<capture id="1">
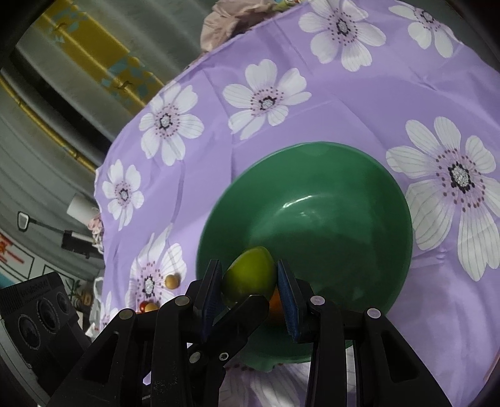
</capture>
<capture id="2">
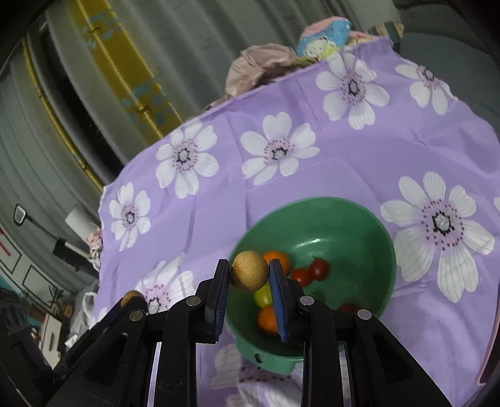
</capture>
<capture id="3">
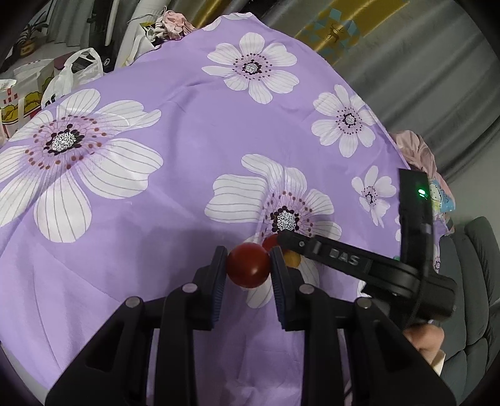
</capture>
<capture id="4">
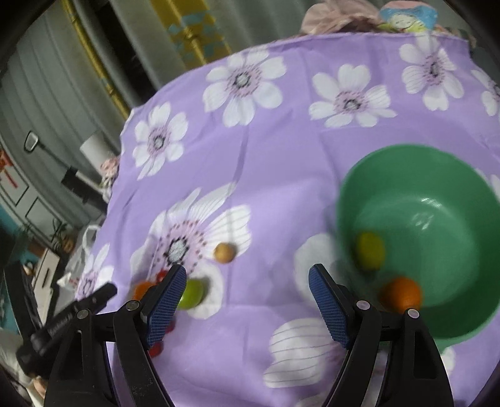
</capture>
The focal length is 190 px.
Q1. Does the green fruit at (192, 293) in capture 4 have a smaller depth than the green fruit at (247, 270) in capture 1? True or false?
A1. false

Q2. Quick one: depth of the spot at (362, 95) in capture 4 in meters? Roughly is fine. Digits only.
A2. 0.38

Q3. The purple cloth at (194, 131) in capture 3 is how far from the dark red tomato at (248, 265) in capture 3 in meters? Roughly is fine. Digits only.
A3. 0.22

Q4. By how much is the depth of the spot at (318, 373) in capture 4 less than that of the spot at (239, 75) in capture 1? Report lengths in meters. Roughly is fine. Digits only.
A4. 0.31

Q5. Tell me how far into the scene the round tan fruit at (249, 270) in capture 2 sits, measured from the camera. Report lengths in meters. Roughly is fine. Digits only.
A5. 0.11

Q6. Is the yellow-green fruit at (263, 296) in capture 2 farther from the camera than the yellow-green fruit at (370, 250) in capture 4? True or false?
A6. true

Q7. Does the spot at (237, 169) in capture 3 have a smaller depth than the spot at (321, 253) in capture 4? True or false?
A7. false

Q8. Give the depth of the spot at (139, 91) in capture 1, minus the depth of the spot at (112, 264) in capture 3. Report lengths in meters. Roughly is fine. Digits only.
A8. 0.59

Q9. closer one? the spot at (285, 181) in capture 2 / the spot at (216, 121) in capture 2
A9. spot at (285, 181) in capture 2

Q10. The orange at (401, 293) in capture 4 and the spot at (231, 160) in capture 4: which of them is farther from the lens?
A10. spot at (231, 160) in capture 4

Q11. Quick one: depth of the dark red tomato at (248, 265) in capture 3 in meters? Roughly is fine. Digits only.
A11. 0.11

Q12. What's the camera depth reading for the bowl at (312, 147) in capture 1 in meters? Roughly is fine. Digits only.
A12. 0.19

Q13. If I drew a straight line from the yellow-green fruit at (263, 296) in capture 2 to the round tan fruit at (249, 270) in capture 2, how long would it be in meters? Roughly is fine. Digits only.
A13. 0.15

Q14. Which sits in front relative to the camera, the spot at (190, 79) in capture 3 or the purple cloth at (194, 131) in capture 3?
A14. purple cloth at (194, 131) in capture 3

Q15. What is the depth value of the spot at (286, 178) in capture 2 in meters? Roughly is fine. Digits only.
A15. 0.45

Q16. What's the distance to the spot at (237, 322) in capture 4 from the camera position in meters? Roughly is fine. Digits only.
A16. 0.19

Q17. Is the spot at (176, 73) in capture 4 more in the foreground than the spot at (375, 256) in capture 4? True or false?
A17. false

